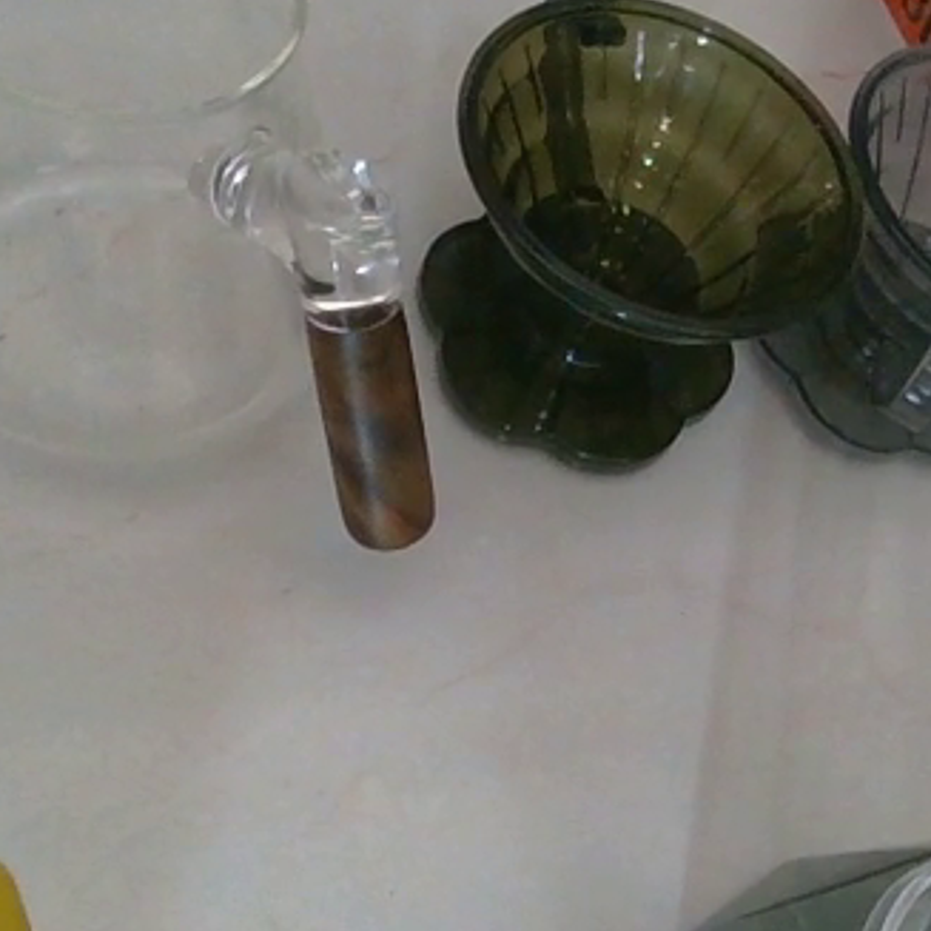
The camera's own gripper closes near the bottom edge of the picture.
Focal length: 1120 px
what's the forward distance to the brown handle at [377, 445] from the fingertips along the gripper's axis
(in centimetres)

Roughly 15.2 centimetres.

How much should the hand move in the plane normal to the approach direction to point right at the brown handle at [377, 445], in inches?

Move the gripper 1.5 inches to the left and 0.8 inches down.

